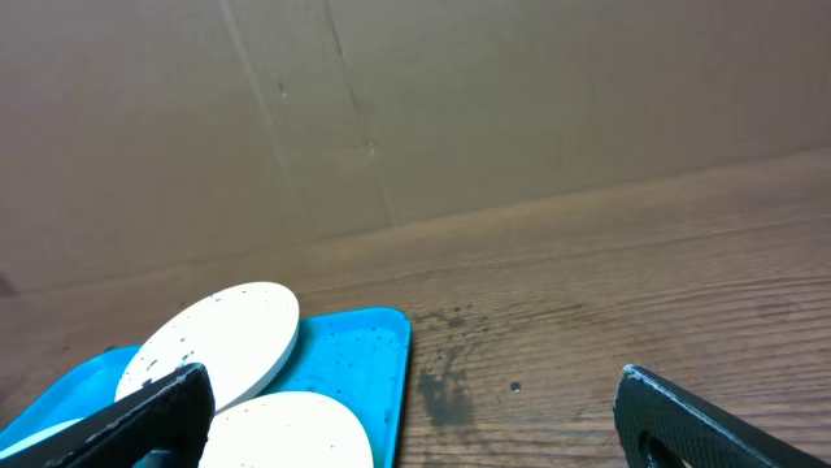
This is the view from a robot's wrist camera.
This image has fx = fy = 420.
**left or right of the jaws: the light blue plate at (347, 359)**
I'm going with left.

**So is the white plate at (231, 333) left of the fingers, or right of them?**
For the white plate at (231, 333), it's left.

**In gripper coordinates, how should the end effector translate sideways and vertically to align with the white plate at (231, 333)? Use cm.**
In the gripper frame, pointing the fingers straight at the white plate at (231, 333) calls for a shift of 20.0 cm left and 22.2 cm down.

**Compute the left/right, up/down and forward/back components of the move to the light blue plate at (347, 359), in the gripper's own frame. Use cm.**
It's 6.1 cm left, 19.7 cm down and 23.3 cm forward.

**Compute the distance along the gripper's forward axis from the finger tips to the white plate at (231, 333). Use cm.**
That'd be 30.1 cm.

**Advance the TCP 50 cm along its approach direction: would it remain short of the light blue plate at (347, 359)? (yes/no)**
No

